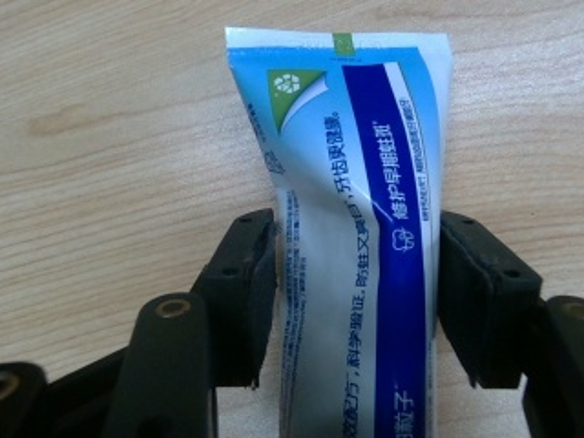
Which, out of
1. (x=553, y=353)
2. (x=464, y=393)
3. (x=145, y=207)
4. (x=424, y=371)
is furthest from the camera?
(x=145, y=207)

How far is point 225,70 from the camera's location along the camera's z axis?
0.124 metres

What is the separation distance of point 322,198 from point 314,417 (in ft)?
0.172

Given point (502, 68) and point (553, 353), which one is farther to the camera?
point (502, 68)

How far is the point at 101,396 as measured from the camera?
0.063 meters

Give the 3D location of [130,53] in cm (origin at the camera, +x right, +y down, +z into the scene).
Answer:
(-5.2, -5.3, 13.0)

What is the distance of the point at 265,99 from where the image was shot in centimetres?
9.4

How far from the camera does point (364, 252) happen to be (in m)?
0.087

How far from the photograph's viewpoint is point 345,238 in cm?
8.6

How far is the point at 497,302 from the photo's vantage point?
0.066 meters

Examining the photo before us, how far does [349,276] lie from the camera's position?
0.293ft

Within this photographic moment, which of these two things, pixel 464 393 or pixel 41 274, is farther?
pixel 41 274

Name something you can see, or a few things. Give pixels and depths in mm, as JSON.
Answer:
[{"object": "toothpaste tube", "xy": [351, 227], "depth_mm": 88}]

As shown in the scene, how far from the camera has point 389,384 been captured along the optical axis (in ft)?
0.282

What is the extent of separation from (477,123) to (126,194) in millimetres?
107

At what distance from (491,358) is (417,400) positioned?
0.87 inches

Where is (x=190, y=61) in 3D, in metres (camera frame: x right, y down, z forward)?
(-0.032, -0.050, 0.126)

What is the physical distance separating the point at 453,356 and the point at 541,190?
0.168 ft
